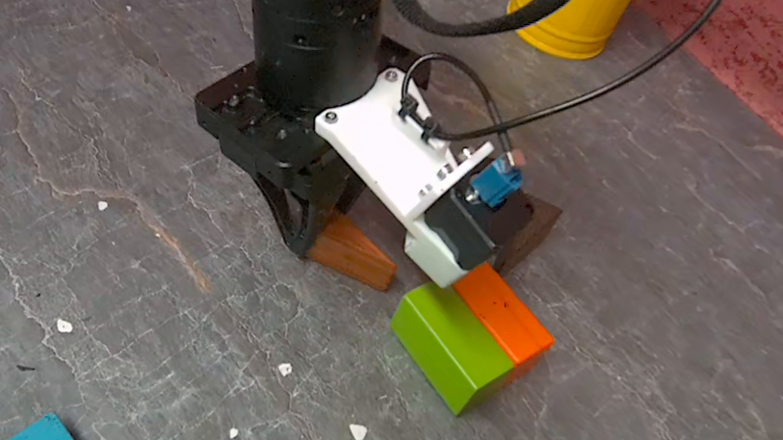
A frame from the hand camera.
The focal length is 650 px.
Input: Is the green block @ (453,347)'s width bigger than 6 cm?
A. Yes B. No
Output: B
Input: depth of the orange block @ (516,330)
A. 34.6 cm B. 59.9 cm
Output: A
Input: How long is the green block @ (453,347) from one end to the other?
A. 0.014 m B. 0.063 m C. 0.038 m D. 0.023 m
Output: B
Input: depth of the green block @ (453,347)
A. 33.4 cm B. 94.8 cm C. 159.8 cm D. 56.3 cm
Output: A
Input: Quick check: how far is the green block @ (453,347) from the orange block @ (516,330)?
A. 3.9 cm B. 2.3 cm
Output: A
